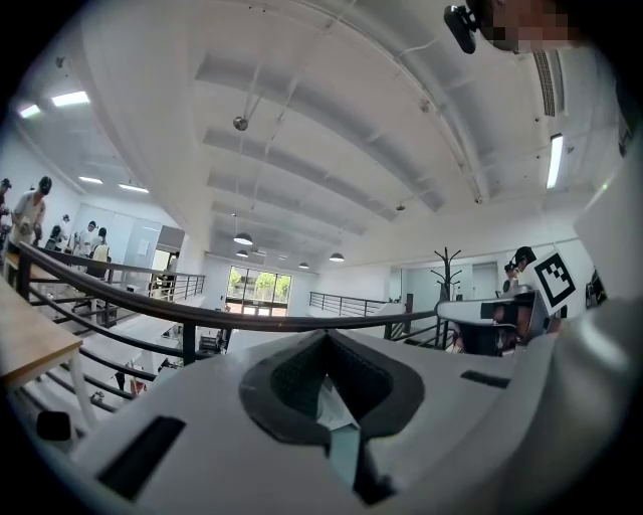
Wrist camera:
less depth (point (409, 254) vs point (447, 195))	Point (447, 195)
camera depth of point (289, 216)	5.24 m
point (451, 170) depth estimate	2.51 m
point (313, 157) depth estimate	3.04 m
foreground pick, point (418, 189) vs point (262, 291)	Point (418, 189)
